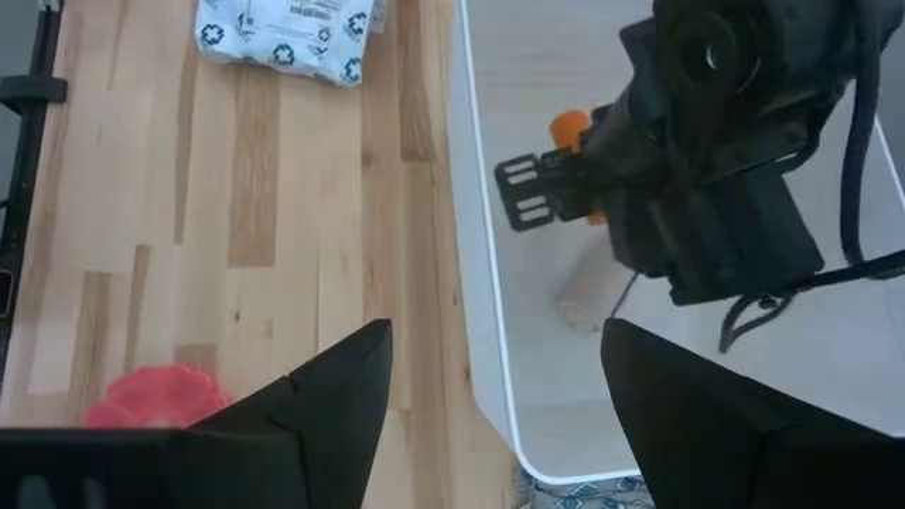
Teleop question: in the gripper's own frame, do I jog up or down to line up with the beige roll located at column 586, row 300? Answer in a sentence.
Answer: For pointing at the beige roll located at column 586, row 300, the required vertical shift in the gripper's frame is down.
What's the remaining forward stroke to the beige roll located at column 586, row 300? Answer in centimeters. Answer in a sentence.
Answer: In the pointing direction, the distance still to close between the jaws and the beige roll located at column 586, row 300 is 31.8 cm.
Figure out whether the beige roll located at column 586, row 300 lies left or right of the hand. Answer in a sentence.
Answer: To center on the beige roll located at column 586, row 300, the arm must translate right.
